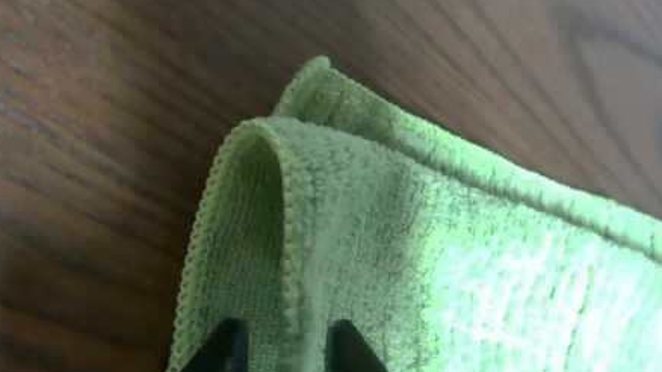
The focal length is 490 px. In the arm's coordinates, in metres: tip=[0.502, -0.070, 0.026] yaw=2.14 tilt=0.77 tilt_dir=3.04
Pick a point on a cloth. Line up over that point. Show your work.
Cloth: at (549, 313)
Where the gripper would land: (225, 322)
Gap right in the image ~ 0.127 m
Gap up in the image ~ -0.008 m
Image right, in the arm's axes = (cos(yaw), sin(yaw)) = (cos(2.14), sin(2.14)) = (-0.539, 0.842)
Image up, in the arm's axes = (-sin(yaw), cos(yaw)) = (-0.842, -0.539)
Move = gap right * image right + gap up * image up = 0.127 * (-0.539, 0.842) + (-0.008) * (-0.842, -0.539) = (-0.062, 0.111) m
Goal = tip + move = (0.502, -0.070) + (-0.062, 0.111) = (0.440, 0.041) m
Length of the move = sqrt((-0.062)**2 + 0.111**2) = 0.127 m
Already lined up (within 0.02 m)? 0.127 >= 0.02, so no
